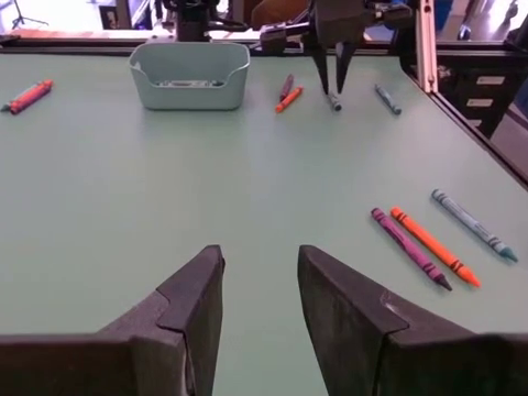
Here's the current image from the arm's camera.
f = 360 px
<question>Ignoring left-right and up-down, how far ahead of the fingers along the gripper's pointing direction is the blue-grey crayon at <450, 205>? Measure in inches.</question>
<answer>8.4 in</answer>
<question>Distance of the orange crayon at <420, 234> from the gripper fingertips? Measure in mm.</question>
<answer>246 mm</answer>
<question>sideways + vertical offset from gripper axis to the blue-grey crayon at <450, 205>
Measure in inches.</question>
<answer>7.8 in right, then 2.4 in down</answer>
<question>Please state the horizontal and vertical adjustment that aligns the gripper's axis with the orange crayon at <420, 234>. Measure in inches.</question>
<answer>6.0 in right, then 2.9 in down</answer>
